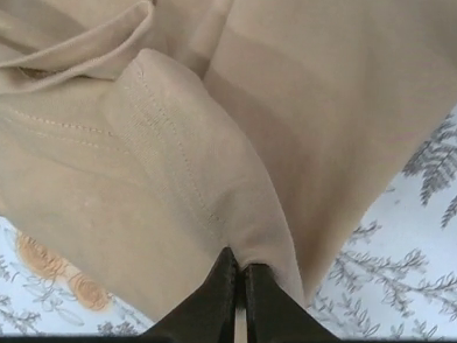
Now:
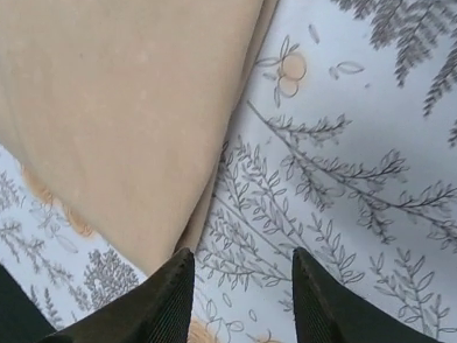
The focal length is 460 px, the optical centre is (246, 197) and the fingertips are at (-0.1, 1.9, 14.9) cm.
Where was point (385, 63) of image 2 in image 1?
[412, 187]
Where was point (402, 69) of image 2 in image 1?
[426, 192]
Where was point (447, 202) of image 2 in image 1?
[456, 287]
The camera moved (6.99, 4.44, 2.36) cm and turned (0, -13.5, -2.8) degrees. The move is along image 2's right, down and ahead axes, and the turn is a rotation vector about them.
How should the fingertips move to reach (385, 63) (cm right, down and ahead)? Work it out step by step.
In image 1: (412, 187)
Lens distortion: small
With the camera's turn undone = (412, 187) rotated by (0, 13.5, 2.8) degrees = (549, 198)
Disparity in x = 549 - 385 = 164 px
Pixels from centre = 549 - 246 = 303 px
Depth = (focal length * move right - pixels from centre * move ahead) / disparity = (460 * 6.99 - 303 * 2.36) / 164 = (3215.4 - 715.08) / 164 = 2500.32 / 164 = 15.2 cm
Right of the camera = (x - centre x) * depth / focal length = (385 - 246) * 15.2 / 460 = 4.6 cm
Down from the camera = (y - centre y) * depth / focal length = (63 - 197) * 15.2 / 460 = -4.4 cm
From the fingertips = (right, down, depth) - fingertips = (4.6, -4.4, 15.2) - (-0.1, 1.9, 14.9) = (4.7, -6.3, 0.3) cm
If I closed now, would that point be between the fingertips? no
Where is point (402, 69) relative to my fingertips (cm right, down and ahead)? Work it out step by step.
In image 1: (426, 192)
Lens distortion: small
With the camera's turn undone = (426, 192) rotated by (0, 13.5, 2.8) degrees = (567, 204)
Disparity in x = 567 - 402 = 165 px
Pixels from centre = 567 - 246 = 321 px
Depth = (focal length * move right - pixels from centre * move ahead) / disparity = (460 * 6.99 - 321 * 2.36) / 165 = (3215.4 - 757.56) / 165 = 2457.84 / 165 = 14.9 cm
Right of the camera = (x - centre x) * depth / focal length = (402 - 246) * 14.9 / 460 = 5.1 cm
Down from the camera = (y - centre y) * depth / focal length = (69 - 197) * 14.9 / 460 = -4.1 cm
From the fingertips = (right, down, depth) - fingertips = (5.1, -4.1, 14.9) - (-0.1, 1.9, 14.9) = (5.2, -6.0, 0.0) cm
If I closed now, would that point be between the fingertips? no
